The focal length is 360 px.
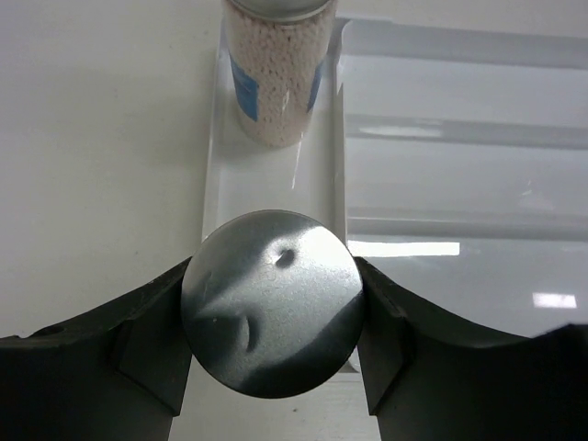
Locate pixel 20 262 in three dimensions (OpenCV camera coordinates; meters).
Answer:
(-0.199, 0.027, 0.265)

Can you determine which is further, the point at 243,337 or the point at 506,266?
the point at 506,266

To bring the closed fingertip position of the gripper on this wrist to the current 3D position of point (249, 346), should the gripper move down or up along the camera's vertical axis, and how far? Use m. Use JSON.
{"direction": "down", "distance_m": 0.019}

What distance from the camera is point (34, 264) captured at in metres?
0.265

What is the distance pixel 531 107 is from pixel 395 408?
13.17 inches

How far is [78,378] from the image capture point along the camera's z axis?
0.211 feet

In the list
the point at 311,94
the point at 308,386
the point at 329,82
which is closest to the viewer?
the point at 308,386

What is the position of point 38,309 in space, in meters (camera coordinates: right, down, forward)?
(-0.182, 0.061, 0.258)

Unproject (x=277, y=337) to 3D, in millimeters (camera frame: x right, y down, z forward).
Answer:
(-3, 33, 106)

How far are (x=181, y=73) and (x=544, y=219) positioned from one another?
1.077 ft

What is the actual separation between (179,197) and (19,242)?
0.405ft

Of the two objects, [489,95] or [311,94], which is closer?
[311,94]

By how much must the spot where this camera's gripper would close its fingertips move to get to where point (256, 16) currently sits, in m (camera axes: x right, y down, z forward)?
(-0.009, -0.111, 0.011)

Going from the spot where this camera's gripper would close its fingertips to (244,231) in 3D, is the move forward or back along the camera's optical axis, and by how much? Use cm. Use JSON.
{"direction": "back", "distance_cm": 3.6}

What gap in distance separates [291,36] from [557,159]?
269mm

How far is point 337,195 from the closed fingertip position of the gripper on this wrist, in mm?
147

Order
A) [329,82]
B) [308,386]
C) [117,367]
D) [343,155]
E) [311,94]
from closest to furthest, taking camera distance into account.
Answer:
[117,367], [308,386], [311,94], [343,155], [329,82]

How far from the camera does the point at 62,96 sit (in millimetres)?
295

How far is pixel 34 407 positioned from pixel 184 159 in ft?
0.816

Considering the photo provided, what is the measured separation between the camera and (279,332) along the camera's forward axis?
107 mm

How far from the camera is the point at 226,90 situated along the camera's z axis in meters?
0.302

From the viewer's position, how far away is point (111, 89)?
0.979 feet

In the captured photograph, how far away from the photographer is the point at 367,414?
0.255 metres

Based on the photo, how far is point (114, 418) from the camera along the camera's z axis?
0.254 feet

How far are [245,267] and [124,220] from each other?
0.657 feet

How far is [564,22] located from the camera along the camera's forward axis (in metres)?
0.339

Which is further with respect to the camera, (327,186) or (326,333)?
(327,186)
